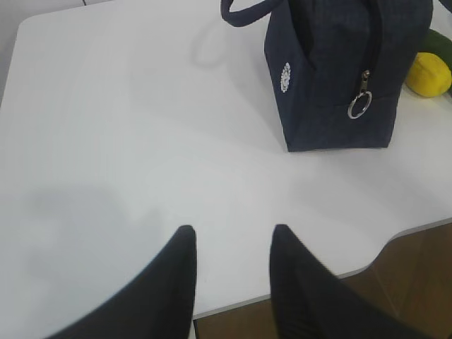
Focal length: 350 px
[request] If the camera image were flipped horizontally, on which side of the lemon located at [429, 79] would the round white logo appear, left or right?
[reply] right
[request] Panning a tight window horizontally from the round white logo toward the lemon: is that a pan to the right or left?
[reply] right
